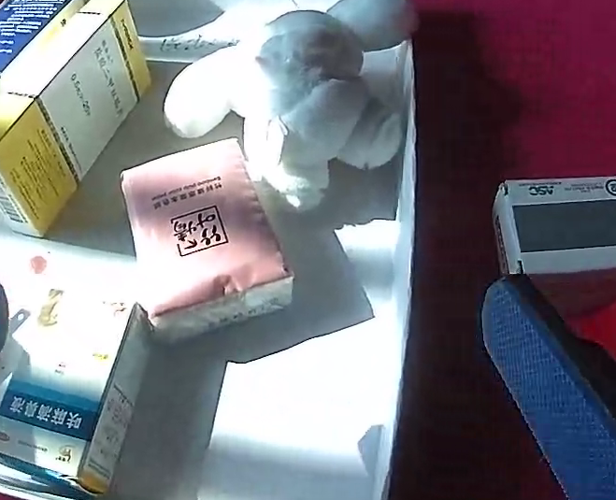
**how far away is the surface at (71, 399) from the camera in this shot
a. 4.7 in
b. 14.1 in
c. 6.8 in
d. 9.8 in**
c

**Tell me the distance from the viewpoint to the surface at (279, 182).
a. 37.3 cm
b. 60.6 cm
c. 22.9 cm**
c

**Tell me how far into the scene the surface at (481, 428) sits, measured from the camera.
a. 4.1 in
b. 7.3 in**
b

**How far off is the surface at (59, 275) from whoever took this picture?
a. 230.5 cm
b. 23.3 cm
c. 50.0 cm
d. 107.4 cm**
b

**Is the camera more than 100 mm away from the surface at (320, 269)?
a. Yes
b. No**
a

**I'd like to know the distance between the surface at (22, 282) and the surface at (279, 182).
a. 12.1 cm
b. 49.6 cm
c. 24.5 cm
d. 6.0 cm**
a

